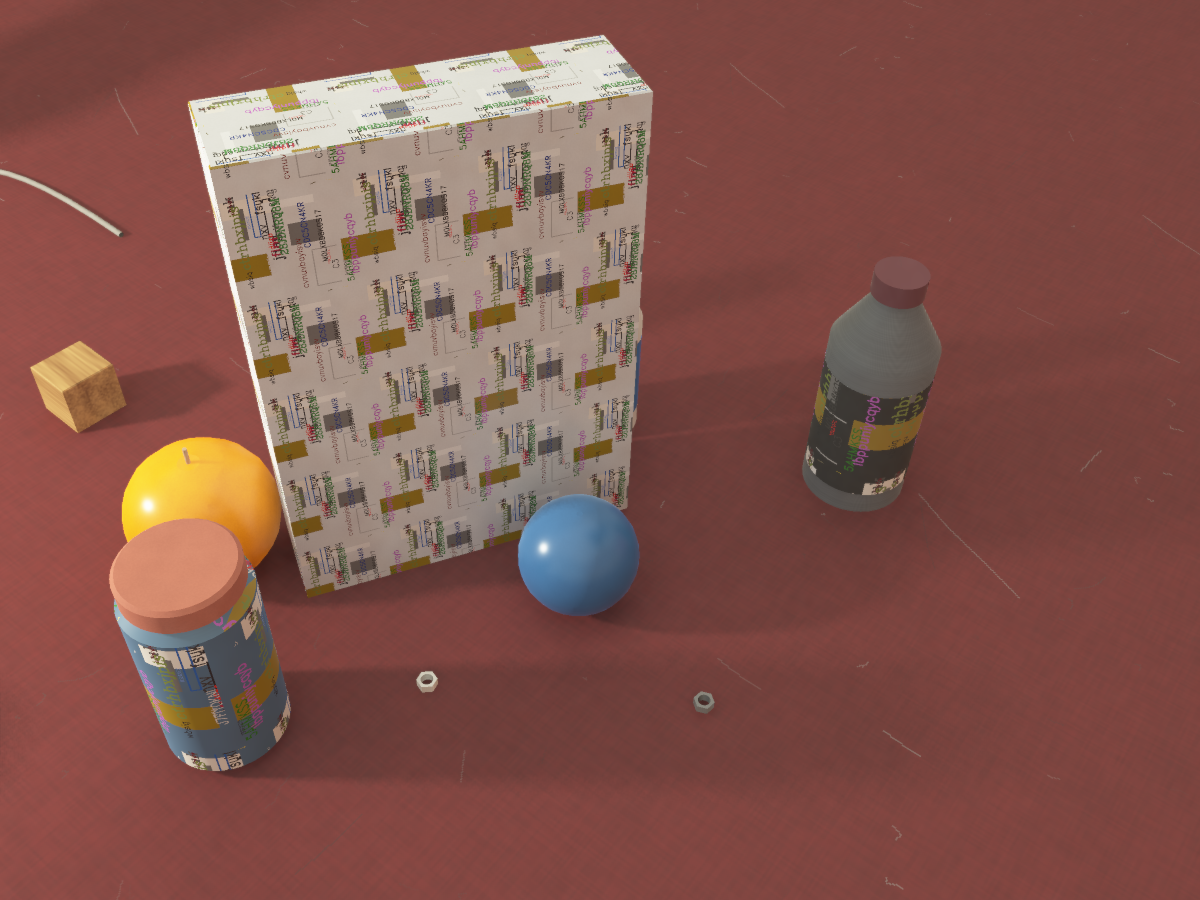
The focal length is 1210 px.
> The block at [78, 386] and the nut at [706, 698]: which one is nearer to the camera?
nut
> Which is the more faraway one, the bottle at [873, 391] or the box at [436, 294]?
bottle
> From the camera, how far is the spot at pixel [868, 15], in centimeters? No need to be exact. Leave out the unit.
123
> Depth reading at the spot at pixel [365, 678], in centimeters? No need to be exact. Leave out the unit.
64
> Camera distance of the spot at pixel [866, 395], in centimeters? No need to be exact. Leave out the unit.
67
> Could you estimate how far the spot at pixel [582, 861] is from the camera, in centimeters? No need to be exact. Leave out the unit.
57
